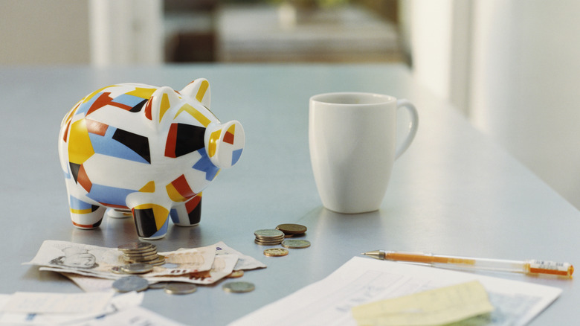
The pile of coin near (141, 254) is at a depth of 681 mm.
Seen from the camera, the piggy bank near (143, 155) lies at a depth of 701 mm.
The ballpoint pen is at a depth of 681 mm.
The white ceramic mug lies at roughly 782 mm from the camera.
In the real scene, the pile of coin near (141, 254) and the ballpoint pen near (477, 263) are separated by 239 mm, point to point.
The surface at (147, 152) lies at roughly 701 mm from the camera.
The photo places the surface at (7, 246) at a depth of 727 mm.
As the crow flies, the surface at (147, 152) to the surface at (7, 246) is 134 mm.
